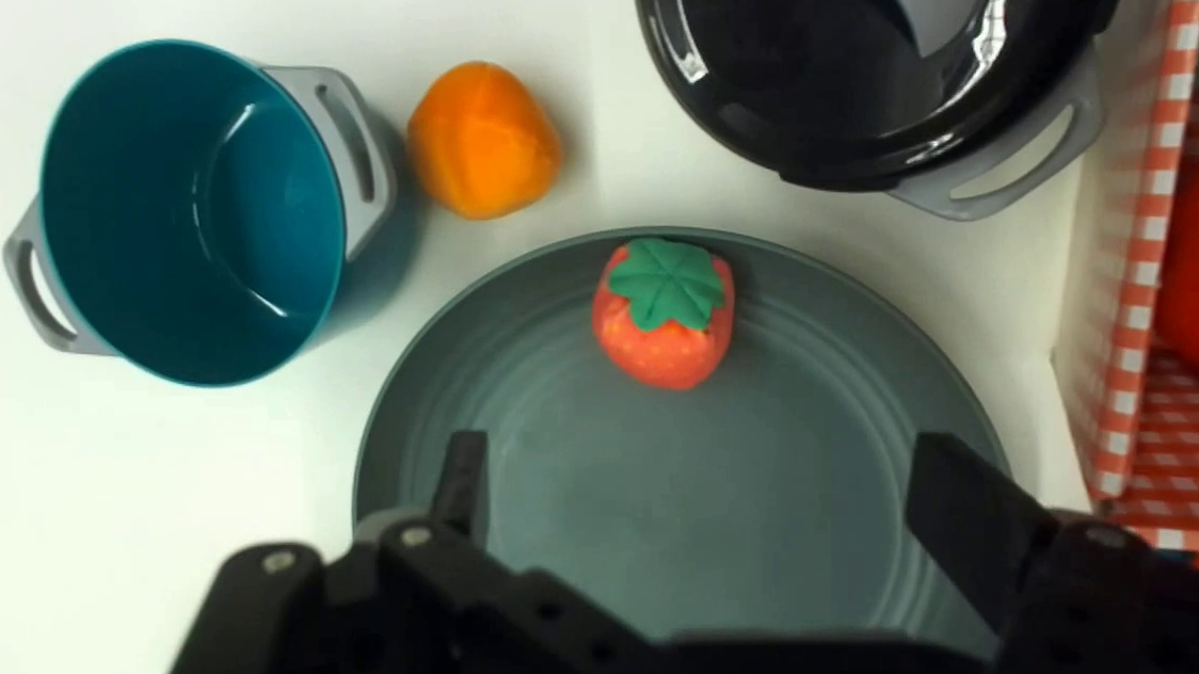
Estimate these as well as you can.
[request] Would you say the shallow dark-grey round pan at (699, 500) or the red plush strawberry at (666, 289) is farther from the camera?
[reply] Between the shallow dark-grey round pan at (699, 500) and the red plush strawberry at (666, 289), the greater distance from the camera belongs to the shallow dark-grey round pan.
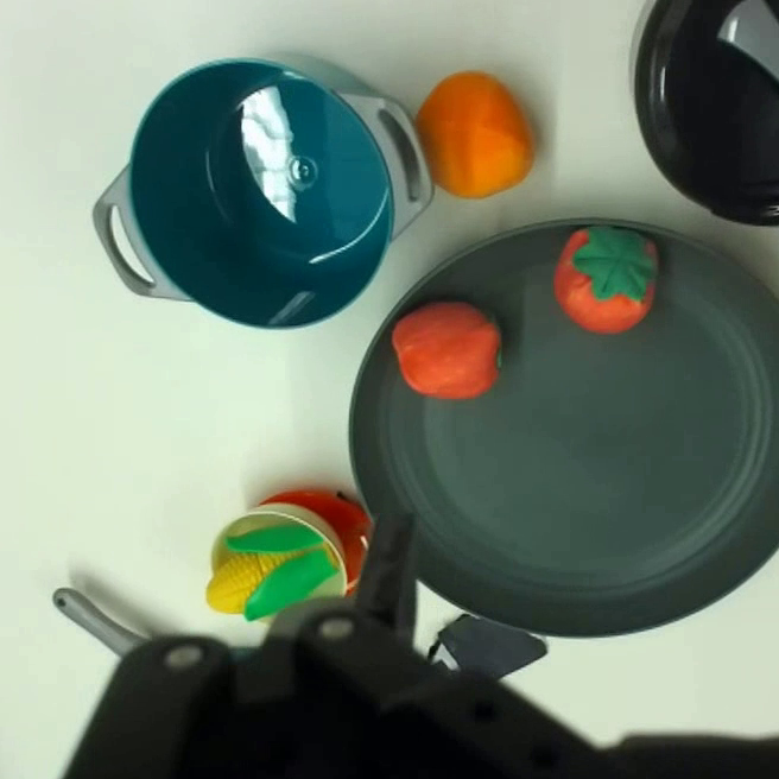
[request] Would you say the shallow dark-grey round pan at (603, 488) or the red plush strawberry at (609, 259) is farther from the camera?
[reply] Between the shallow dark-grey round pan at (603, 488) and the red plush strawberry at (609, 259), the greater distance from the camera belongs to the shallow dark-grey round pan.
